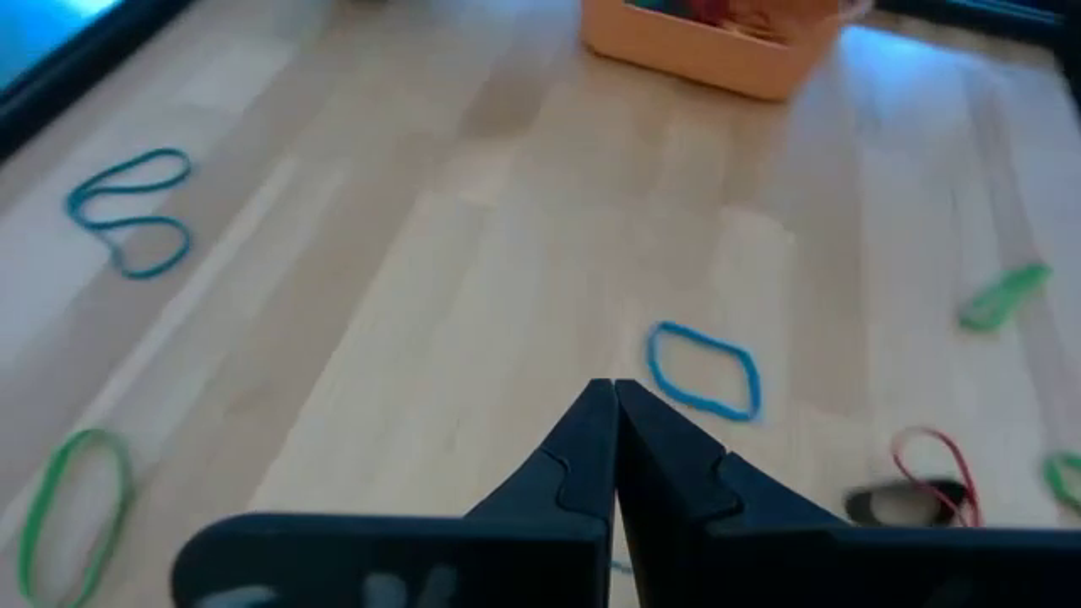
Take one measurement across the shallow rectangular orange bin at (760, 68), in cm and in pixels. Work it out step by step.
Real size ≈ 16.7 cm
Edges: (593, 49), (828, 49)
Size in the image = 828 − 593 = 235 px
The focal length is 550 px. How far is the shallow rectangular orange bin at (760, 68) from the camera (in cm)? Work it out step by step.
Distance = focal length × real size / size in the image = 550 × 16.7 / 235 = 39.1 cm
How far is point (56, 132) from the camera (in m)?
0.34
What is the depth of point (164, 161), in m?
0.34
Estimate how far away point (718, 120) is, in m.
0.41
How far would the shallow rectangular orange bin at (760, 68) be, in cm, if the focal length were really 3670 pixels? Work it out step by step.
Distance = focal length × real size / size in the image = 3670 × 16.7 / 235 = 260.8 cm
